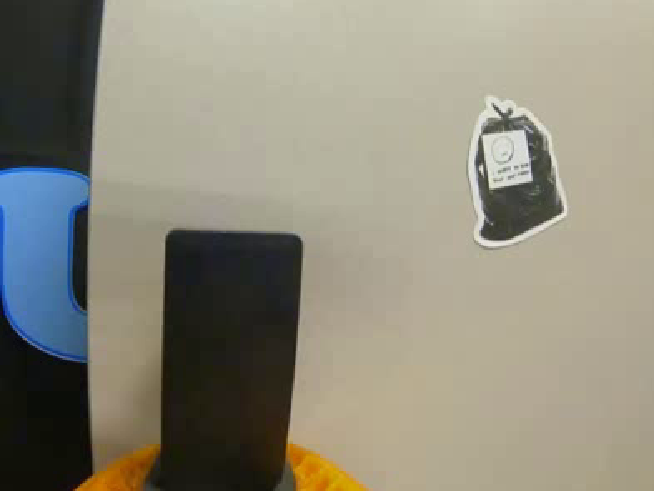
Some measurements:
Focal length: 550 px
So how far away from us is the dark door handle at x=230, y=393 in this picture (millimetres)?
134 millimetres
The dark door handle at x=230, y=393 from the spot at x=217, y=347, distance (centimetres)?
1.5 centimetres
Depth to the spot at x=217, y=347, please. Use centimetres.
13.3 centimetres
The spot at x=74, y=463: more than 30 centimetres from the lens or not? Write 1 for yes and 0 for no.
1
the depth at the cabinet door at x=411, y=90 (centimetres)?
17.7 centimetres
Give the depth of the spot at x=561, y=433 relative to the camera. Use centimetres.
20.9 centimetres
